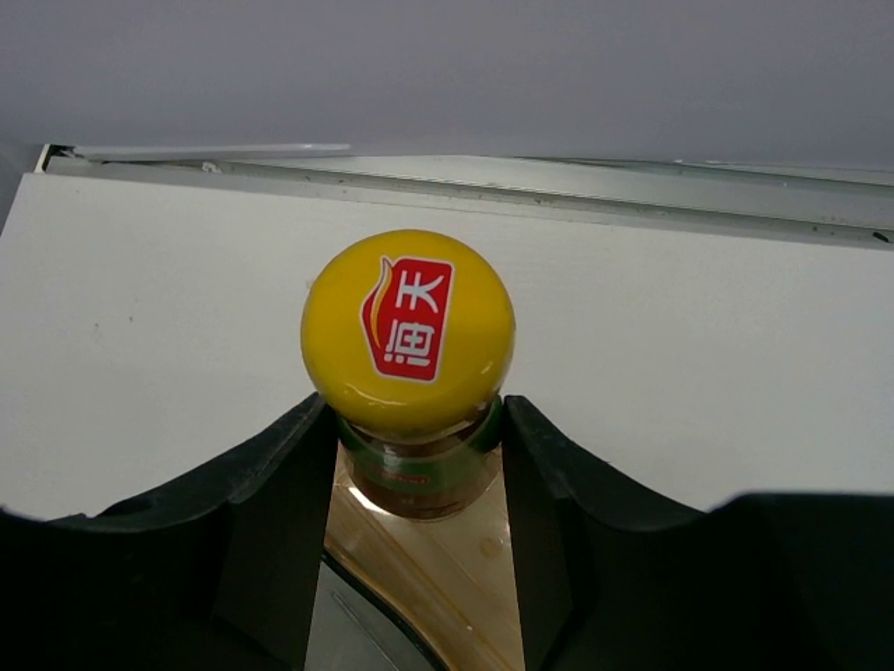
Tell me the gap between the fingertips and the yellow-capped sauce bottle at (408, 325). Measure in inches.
around 2.4 inches

